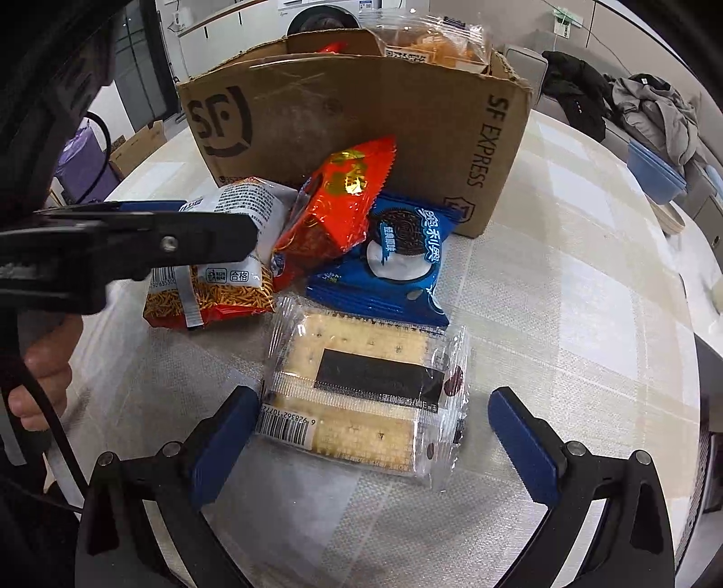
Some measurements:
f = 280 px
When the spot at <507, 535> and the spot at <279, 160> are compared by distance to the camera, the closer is the spot at <507, 535>.
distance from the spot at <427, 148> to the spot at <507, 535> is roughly 18 cm
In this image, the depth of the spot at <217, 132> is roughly 13 cm.
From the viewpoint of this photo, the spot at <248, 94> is 10 cm away.
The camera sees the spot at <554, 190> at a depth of 19 cm.
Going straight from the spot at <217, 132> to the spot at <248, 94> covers 4 cm.
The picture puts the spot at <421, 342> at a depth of 12 cm.
